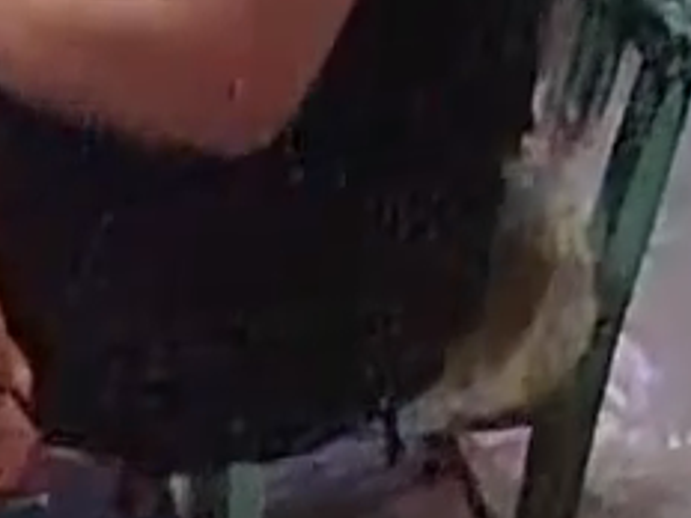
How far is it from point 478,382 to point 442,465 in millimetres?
74

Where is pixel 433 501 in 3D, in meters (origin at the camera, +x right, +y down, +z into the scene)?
(0.058, 0.162, 1.245)

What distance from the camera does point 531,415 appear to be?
4.014 feet

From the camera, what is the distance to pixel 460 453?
1.23 metres

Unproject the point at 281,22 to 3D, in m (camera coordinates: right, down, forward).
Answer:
(-0.032, -0.118, 0.927)

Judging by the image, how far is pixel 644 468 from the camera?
4.817 feet

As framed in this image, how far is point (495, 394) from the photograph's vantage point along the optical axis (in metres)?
1.20

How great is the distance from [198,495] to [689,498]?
0.50m

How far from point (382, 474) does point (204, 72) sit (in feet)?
1.17

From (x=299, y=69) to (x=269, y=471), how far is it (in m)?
0.31

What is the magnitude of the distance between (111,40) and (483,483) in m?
0.46

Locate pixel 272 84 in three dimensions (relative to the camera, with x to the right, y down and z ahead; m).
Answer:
(-0.038, -0.090, 0.962)

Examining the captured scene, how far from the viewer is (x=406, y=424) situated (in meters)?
1.18

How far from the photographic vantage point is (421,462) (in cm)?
121.7

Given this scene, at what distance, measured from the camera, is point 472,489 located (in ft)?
4.10

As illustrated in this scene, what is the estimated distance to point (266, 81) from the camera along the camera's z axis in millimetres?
961

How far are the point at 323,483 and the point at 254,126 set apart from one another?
0.29 m

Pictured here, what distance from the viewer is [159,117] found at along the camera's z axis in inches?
39.39
